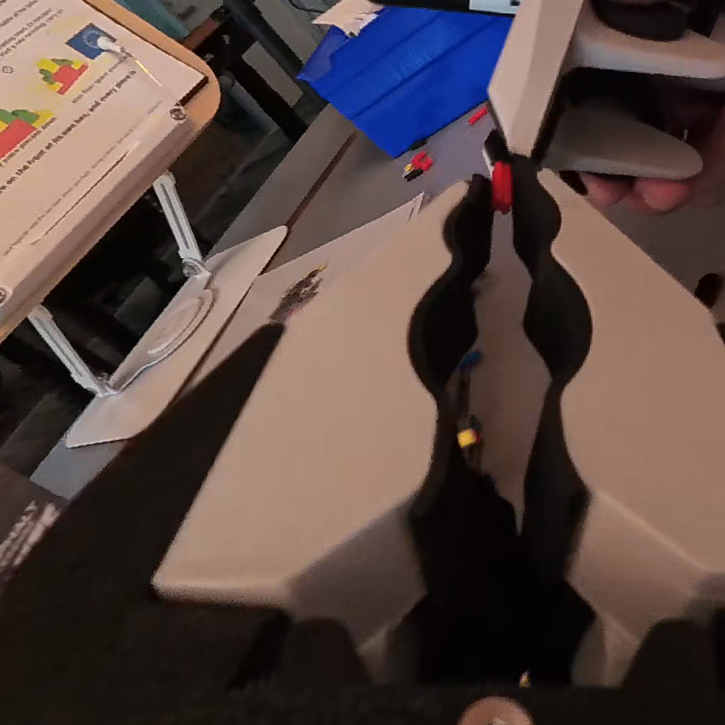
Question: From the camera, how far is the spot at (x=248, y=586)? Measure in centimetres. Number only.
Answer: 7.1

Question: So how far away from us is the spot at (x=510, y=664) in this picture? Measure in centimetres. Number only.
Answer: 19.5

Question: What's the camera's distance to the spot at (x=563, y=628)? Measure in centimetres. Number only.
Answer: 20.0

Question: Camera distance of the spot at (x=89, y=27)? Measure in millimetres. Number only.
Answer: 583

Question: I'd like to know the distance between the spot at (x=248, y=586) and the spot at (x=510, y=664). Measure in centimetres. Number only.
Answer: 14.7

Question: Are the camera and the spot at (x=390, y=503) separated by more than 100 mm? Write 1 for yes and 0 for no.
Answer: 0

